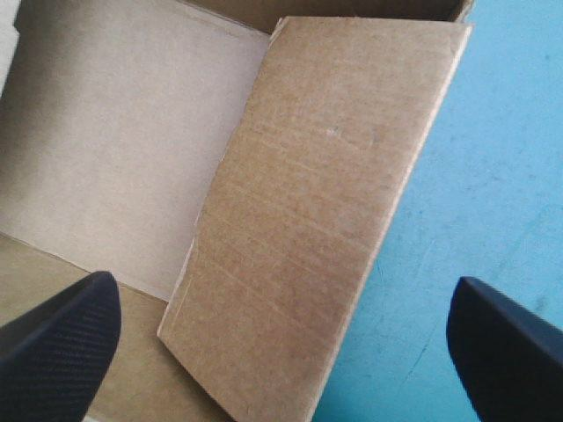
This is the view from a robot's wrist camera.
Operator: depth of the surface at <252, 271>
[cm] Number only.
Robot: 17.6
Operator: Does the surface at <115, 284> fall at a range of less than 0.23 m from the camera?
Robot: yes
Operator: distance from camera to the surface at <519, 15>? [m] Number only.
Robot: 0.253
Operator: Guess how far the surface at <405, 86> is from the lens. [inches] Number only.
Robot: 6.0
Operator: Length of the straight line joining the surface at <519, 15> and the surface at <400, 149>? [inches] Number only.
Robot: 6.6
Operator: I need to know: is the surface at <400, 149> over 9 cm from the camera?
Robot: yes
